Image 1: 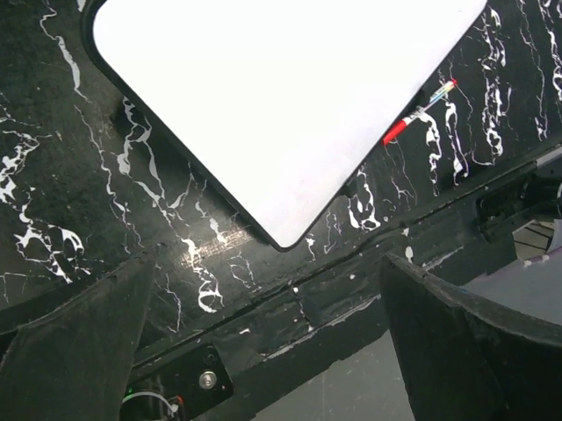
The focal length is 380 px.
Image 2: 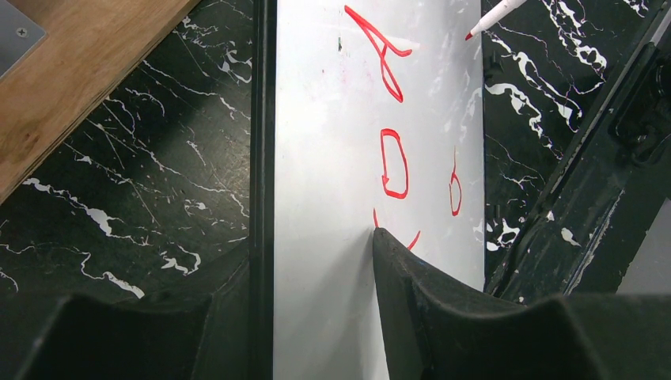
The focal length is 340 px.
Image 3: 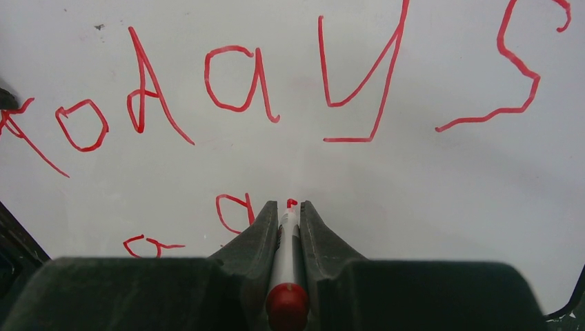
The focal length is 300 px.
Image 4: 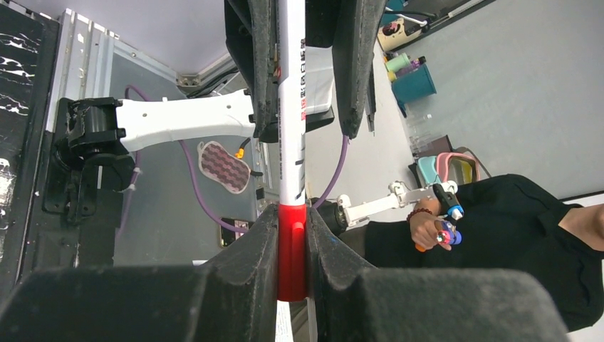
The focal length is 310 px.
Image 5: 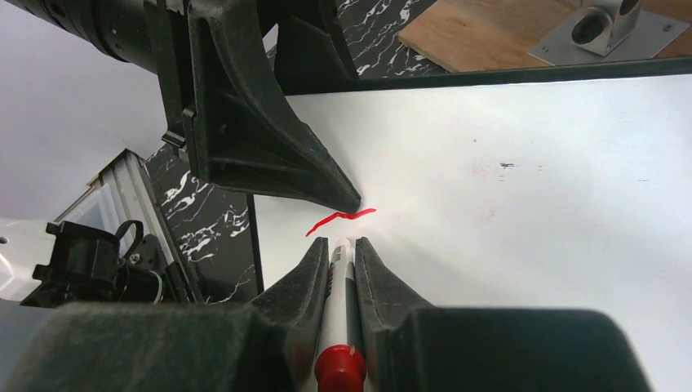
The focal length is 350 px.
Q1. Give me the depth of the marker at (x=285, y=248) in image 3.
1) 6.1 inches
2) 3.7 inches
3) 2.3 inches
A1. 2)

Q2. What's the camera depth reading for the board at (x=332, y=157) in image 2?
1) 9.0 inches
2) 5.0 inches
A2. 2)

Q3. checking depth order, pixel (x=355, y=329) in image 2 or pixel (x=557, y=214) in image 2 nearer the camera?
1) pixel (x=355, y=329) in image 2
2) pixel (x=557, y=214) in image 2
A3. 1)

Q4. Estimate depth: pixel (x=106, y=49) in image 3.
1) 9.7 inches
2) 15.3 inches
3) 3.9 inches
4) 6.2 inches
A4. 4)

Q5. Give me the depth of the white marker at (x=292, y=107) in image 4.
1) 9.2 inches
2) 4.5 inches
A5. 2)

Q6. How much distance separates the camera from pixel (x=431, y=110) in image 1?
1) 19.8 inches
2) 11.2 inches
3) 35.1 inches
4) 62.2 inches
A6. 1)

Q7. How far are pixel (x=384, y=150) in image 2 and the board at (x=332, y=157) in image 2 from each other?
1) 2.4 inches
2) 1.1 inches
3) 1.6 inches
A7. 3)

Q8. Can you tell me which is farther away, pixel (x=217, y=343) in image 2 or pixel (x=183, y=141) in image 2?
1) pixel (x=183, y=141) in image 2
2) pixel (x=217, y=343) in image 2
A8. 1)

